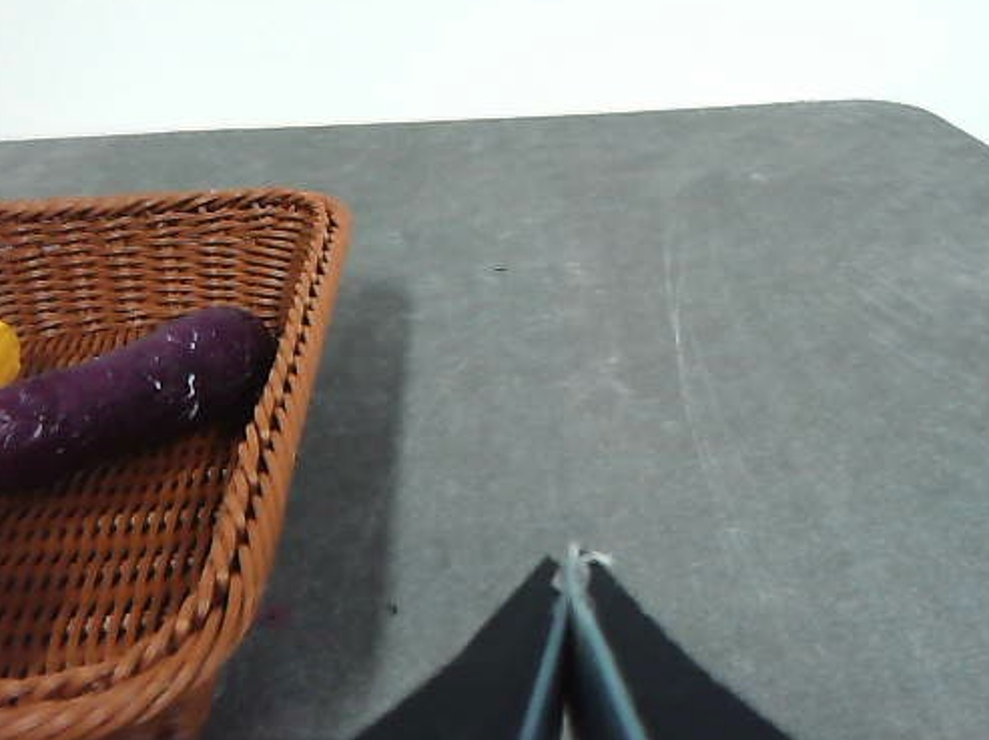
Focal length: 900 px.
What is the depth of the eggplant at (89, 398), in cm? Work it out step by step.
True size ≈ 3.1 cm
Opposite edges: (78, 365), (109, 456)
Size in pixels = √((109 − 78)² + (456 − 365)²) = 96 px
Depth = focal length × true size ÷ size in pixels = 900 × 3.1 ÷ 96 = 29.1 cm
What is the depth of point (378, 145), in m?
0.66
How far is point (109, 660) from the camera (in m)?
0.19
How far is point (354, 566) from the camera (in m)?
0.30
